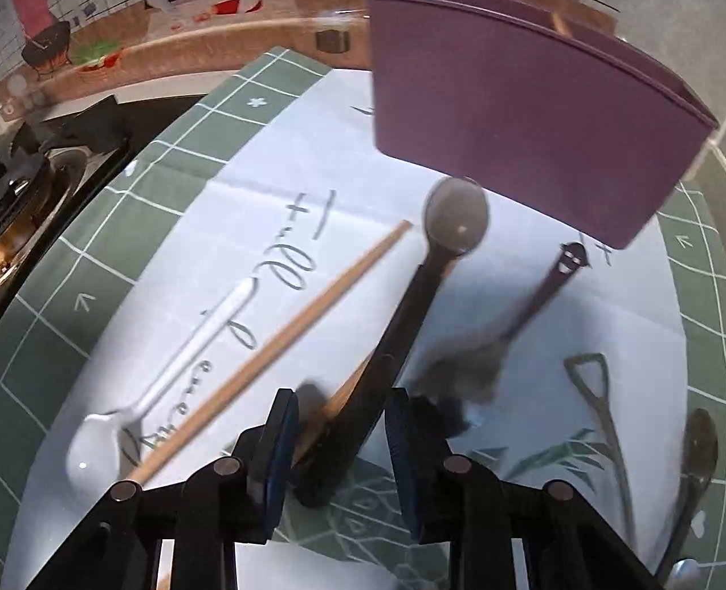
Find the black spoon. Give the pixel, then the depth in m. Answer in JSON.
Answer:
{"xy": [405, 322], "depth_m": 0.146}

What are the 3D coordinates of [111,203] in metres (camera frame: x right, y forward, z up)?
(-0.158, 0.175, 0.061)

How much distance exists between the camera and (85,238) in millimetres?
162

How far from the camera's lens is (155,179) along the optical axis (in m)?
0.188

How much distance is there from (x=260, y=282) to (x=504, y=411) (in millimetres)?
120

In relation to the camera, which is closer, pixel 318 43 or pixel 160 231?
pixel 160 231

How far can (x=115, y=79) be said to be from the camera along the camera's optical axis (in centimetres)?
33.4

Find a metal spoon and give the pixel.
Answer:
(696, 453)

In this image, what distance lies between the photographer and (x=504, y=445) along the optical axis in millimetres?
118

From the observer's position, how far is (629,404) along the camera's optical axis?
0.400 ft

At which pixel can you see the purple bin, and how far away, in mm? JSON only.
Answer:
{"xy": [516, 111], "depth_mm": 143}

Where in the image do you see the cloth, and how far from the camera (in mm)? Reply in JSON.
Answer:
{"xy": [49, 288], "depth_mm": 143}

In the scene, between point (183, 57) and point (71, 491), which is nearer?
point (71, 491)

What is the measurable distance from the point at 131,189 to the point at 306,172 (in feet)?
0.376

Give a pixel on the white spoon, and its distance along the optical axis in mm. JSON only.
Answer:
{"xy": [163, 379], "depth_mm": 131}

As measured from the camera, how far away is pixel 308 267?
16.1 cm

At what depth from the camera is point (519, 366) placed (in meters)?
0.135

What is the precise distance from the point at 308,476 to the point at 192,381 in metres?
0.062

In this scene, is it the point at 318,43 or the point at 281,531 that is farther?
the point at 318,43

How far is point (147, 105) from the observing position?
0.271m

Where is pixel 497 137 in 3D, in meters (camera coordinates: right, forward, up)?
(0.071, 0.161, 0.083)

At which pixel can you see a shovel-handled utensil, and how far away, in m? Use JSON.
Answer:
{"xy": [602, 407], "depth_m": 0.122}

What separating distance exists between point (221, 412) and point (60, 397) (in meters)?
0.094
